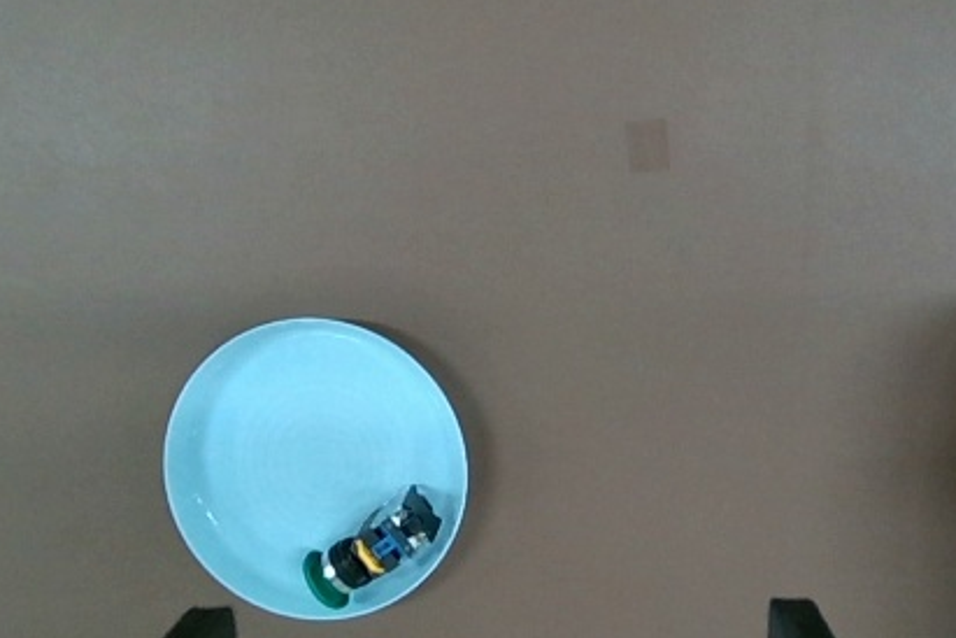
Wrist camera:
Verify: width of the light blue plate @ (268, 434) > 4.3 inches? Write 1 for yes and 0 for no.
1
